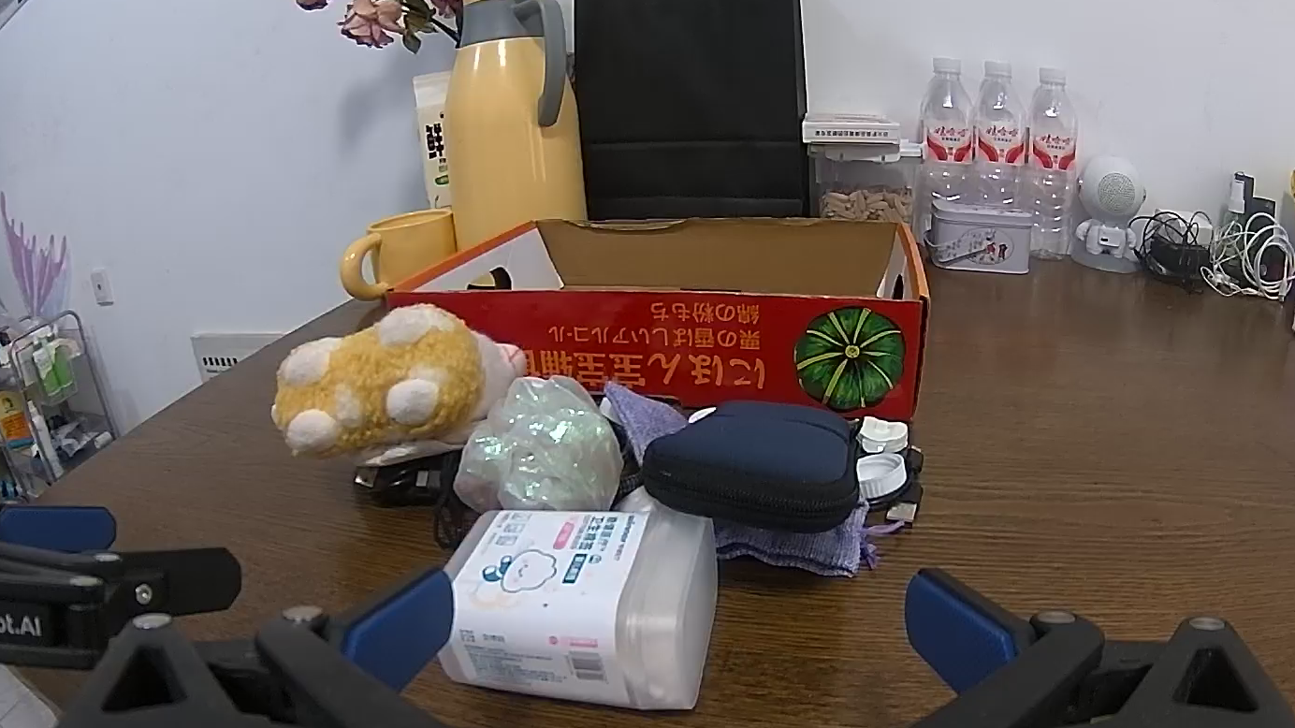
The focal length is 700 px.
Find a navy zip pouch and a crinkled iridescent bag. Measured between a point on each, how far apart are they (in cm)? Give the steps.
Navy zip pouch: pixel (756, 477), depth ≈ 21.8 cm
Crinkled iridescent bag: pixel (541, 449), depth ≈ 25.1 cm
Difference in the image plane ≈ 7.5 cm
Depth difference = 25.1 - 21.8 = 3.3 cm
Distance = √(difference in the image plane² + depth difference²) = √(7.5² + 3.3²) = 8.2 cm
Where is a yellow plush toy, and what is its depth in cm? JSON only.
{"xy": [382, 384], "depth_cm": 27.9}
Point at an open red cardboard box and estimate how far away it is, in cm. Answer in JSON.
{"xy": [672, 346], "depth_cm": 38.4}
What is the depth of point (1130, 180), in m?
0.637
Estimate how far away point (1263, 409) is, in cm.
35.8
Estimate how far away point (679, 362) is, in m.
0.387
